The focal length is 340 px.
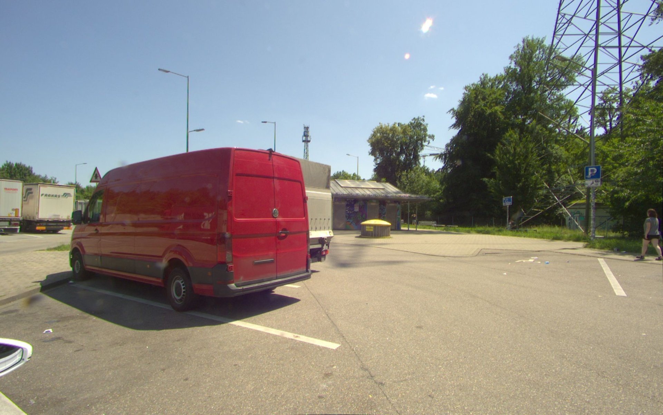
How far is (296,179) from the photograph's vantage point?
6029mm

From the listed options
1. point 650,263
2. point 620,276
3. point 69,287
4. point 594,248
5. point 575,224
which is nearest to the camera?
point 69,287

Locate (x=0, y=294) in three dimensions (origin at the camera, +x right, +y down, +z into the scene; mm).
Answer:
(-5997, 1403, 6139)

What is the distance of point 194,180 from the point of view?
5.39 m

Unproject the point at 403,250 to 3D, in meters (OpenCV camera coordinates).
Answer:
(3.19, 1.55, 15.11)

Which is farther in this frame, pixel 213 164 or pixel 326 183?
pixel 326 183

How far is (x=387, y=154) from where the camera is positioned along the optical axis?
63.1 meters

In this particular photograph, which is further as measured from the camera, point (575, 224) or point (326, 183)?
point (575, 224)

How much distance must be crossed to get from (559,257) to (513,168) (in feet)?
69.4

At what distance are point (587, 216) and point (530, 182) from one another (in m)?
5.91

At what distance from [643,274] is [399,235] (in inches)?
588

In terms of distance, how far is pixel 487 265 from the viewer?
1052 cm

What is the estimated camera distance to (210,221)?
502 centimetres

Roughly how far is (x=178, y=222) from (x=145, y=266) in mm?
1322

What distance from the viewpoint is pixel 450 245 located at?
1706 centimetres

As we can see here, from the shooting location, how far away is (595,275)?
28.8ft

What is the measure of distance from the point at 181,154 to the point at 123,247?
244 cm

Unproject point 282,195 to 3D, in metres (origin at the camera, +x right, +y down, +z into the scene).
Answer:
(-0.82, -0.30, 5.70)

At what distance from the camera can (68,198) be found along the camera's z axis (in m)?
28.7

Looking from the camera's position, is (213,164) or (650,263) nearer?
(213,164)

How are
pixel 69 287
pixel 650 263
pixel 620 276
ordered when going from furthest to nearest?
pixel 650 263
pixel 620 276
pixel 69 287

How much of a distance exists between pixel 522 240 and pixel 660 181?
7430mm

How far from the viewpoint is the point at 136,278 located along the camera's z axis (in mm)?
6347
